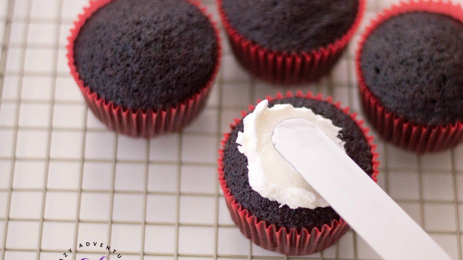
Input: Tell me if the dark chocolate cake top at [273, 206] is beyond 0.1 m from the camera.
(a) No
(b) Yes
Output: b
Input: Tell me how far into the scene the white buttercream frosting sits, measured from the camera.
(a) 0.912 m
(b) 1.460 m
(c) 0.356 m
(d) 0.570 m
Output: c
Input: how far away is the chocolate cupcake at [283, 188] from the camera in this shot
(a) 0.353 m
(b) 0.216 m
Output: a
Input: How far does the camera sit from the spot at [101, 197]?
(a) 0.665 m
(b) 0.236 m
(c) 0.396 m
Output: c
